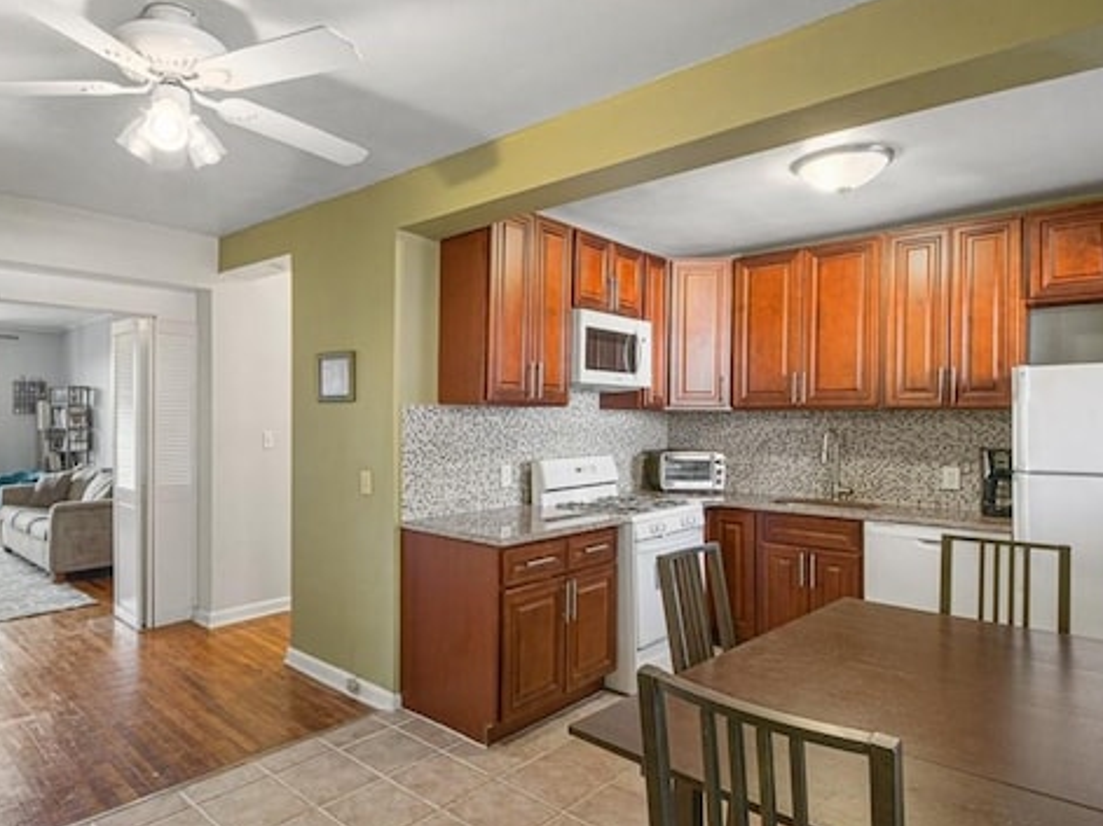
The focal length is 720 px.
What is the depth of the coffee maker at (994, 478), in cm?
369.9
